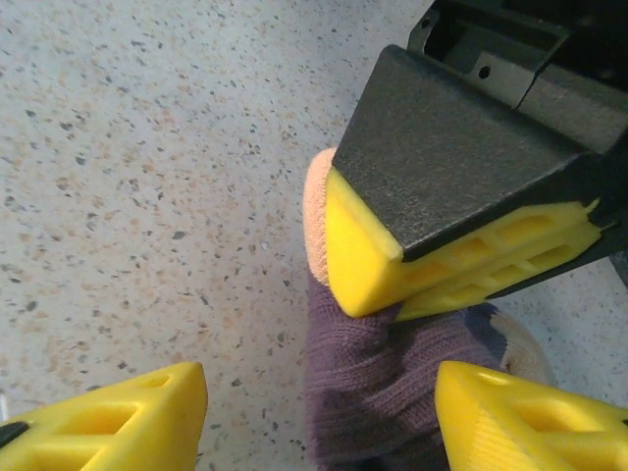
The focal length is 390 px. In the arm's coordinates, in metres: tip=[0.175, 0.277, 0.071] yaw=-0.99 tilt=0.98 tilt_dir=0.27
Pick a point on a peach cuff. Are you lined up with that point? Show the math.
Peach cuff: at (316, 216)
Going straight down, the gripper lands at: (252, 398)
Error right in the image ≈ 0.001 m
Error up in the image ≈ 0.047 m
Image right, in the arm's axes = (cos(yaw), sin(yaw)) = (cos(-0.99), sin(-0.99)) = (0.549, -0.836)
Image up, in the arm's axes = (-sin(yaw), cos(yaw)) = (0.836, 0.549)
Move = error right · image right + error up · image up = 0.001 · (0.549, -0.836) + 0.047 · (0.836, 0.549) = (0.040, 0.025) m
Goal = tip + move = (0.175, 0.277) + (0.040, 0.025) = (0.215, 0.302) m
Length of the move = √(0.040² + 0.025²) = 0.047 m
Lined up (within 0.02 m)? 0.047 ≥ 0.02, so no
